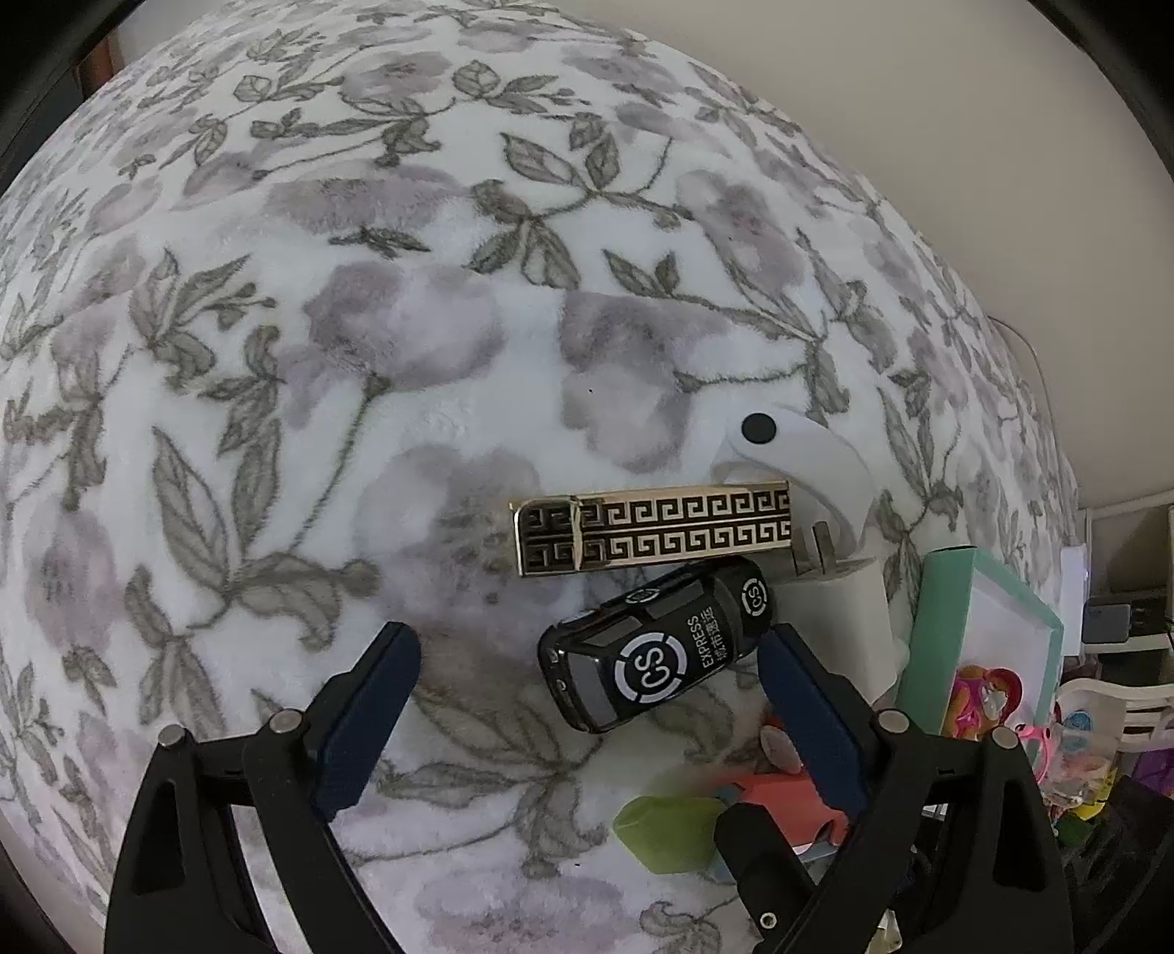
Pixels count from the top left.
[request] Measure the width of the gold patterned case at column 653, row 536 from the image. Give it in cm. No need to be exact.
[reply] Best guess: 2 cm.
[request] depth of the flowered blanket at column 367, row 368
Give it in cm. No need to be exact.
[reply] About 12 cm from the camera.
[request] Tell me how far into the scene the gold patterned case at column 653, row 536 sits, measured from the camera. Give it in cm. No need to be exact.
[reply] I'd say 12 cm.
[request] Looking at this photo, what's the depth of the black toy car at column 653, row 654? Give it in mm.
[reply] It's about 106 mm away.
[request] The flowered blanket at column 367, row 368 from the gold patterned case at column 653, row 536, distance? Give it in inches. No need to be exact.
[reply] Close to 4 in.
